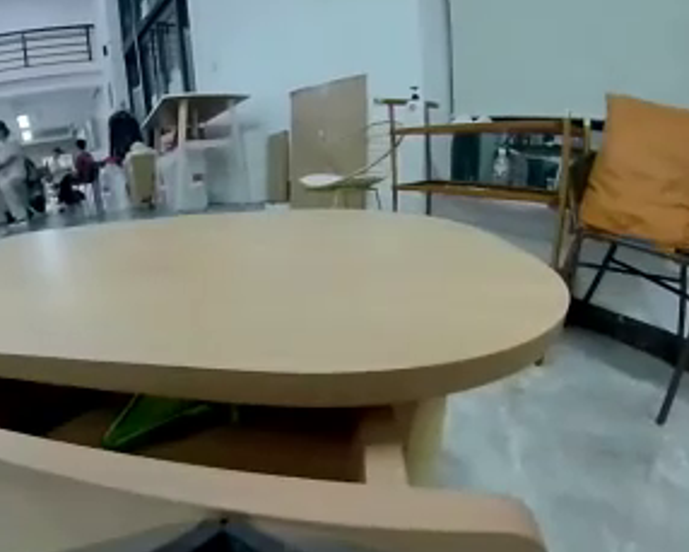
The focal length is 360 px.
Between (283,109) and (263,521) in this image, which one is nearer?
(263,521)

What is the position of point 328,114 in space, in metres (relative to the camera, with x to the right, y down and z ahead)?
(-0.057, -0.944, 2.139)

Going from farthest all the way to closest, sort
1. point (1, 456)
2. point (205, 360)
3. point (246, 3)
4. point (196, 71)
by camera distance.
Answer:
point (196, 71)
point (246, 3)
point (205, 360)
point (1, 456)

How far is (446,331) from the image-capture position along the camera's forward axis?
0.162 m

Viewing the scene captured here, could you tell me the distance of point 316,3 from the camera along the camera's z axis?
6.545ft

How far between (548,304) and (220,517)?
0.193 m

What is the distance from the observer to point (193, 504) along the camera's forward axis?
0.078m

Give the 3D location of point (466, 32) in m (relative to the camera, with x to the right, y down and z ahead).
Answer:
(0.634, -1.155, 1.696)

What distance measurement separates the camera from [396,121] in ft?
5.457

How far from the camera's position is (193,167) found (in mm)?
2442

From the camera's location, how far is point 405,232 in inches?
16.09

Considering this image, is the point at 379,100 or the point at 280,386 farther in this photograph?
the point at 379,100

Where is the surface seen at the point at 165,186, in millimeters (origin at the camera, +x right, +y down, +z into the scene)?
(-1434, -790, 2772)

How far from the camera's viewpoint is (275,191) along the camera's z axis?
2577mm

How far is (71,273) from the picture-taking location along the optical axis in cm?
25.4

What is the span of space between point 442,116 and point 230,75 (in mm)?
1859

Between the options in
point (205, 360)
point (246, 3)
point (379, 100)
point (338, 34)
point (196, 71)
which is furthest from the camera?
point (196, 71)

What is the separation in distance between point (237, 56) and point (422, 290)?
310.3 cm

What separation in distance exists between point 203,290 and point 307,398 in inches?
4.55

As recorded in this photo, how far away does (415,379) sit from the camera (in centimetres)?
13.1

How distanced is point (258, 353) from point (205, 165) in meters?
2.763

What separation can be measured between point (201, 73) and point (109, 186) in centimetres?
139.6

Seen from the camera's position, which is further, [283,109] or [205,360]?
[283,109]
